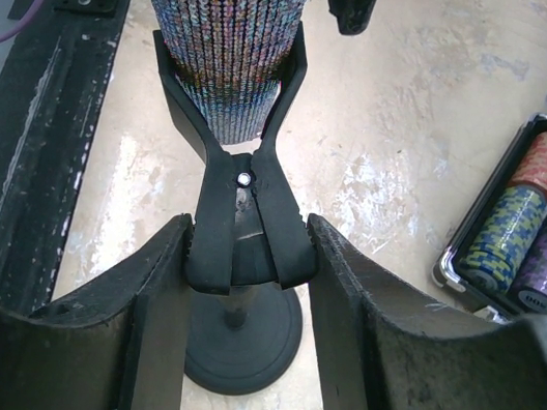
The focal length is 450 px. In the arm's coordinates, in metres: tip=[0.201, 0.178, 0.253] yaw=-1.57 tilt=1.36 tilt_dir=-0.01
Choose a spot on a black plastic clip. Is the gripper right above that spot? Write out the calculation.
Black plastic clip: pixel (251, 249)
Going straight down, the gripper lands at: (249, 251)
Offset right in the picture ~ 0.000 m
Offset up in the picture ~ -0.009 m
Picture right, in the arm's axes = (cos(yaw), sin(yaw)) = (cos(-1.57), sin(-1.57)) = (0.001, -1.000)
Picture up, in the arm's axes = (-sin(yaw), cos(yaw)) = (1.000, 0.001)
Move = offset right * picture right + offset up * picture up = 0.000 * (0.001, -1.000) + (-0.009) * (1.000, 0.001) = (-0.009, 0.000) m
Target = tip + move = (0.201, 0.178) + (-0.009, 0.000) = (0.192, 0.178) m
Length of the move = sqrt((-0.009)**2 + 0.000**2) = 0.009 m
Lined up (within 0.02 m)? 0.009 < 0.02, so yes
